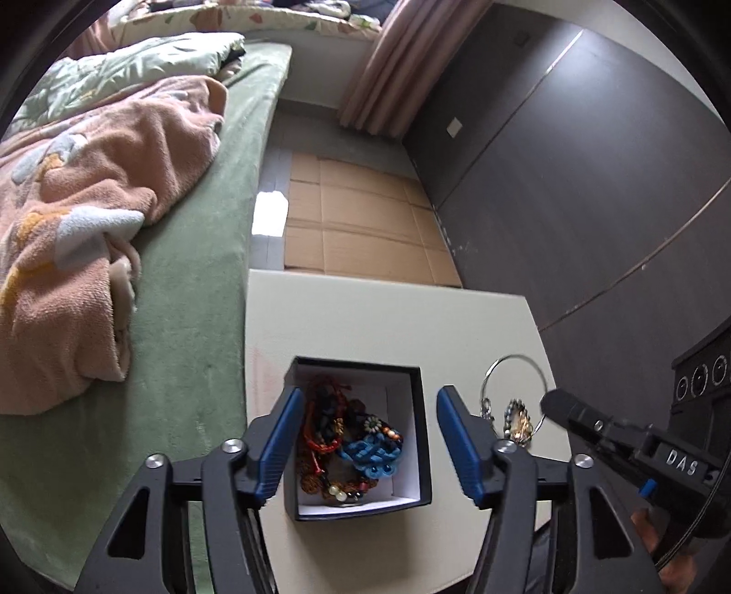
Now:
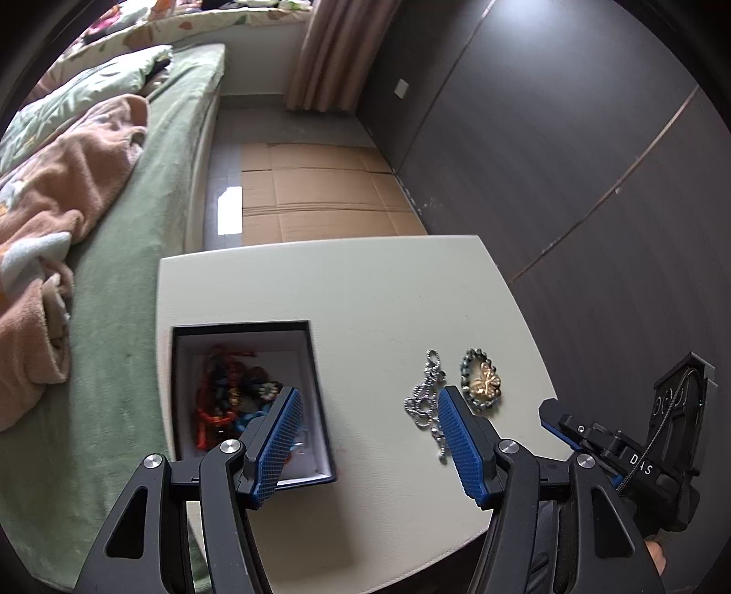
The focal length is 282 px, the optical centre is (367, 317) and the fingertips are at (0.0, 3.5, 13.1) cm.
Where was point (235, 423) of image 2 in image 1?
[339, 451]
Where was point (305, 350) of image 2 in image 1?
[408, 391]
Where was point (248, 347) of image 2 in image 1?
[351, 380]
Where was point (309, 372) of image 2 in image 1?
[411, 411]
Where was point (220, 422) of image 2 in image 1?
[326, 450]
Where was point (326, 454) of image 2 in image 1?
[418, 482]
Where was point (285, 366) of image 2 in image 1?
[377, 400]
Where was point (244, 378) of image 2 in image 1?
[348, 410]
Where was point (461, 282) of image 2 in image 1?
[510, 340]
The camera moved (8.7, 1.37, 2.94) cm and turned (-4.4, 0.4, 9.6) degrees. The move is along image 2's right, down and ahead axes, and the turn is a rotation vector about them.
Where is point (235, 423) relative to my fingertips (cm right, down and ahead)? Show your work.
Match in image 1: (339, 451)
Lens distortion: too large to triangulate
Estimated depth ≈ 17.6 cm
Right of the camera ≈ -9.4 cm
Down from the camera ≈ 7.6 cm
Offset = (right, down, depth) − fingertips = (-9.4, 7.6, 17.6) − (0.0, 3.5, 13.1) = (-9.4, 4.1, 4.5) cm
Between the fingers? no
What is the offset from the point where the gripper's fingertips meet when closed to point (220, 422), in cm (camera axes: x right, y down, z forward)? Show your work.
Match in image 1: (326, 450)
Lens distortion: too large to triangulate
Estimated depth ≈ 16.9 cm
Right of the camera ≈ -10.3 cm
Down from the camera ≈ 7.4 cm
Offset = (right, down, depth) − fingertips = (-10.3, 7.4, 16.9) − (0.0, 3.5, 13.1) = (-10.3, 3.9, 3.8) cm
Between the fingers? no
